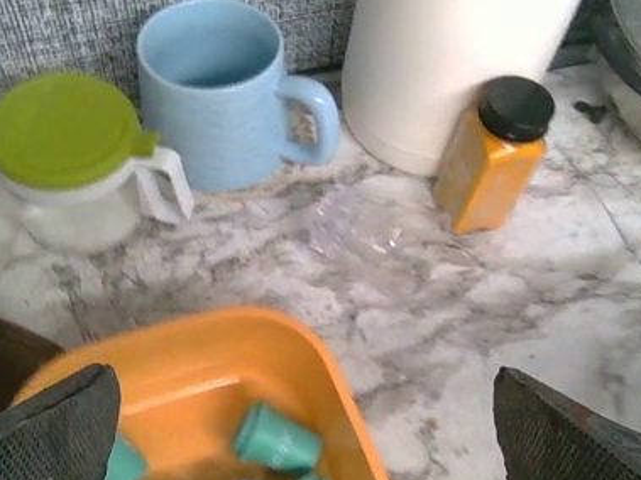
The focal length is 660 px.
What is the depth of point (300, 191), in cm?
47.0
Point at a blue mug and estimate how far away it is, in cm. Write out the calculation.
Location: (219, 93)
Endpoints: (162, 10), (279, 165)
Size in pixels = √((279 - 162)² + (165 - 10)²) = 194 px
Real size ≈ 12.3 cm
Depth = focal length × real size / size in pixels = 660 × 12.3 / 194 = 41.8 cm
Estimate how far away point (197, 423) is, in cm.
37.4
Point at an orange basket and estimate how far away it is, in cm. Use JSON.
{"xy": [193, 374], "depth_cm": 37.8}
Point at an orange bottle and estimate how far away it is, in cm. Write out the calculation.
Location: (498, 144)
Endpoints: (454, 229), (531, 81)
Size in pixels = √((531 - 454)² + (229 - 81)²) = 167 px
Real size ≈ 10.7 cm
Depth = focal length × real size / size in pixels = 660 × 10.7 / 167 = 42.3 cm
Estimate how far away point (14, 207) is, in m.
0.439
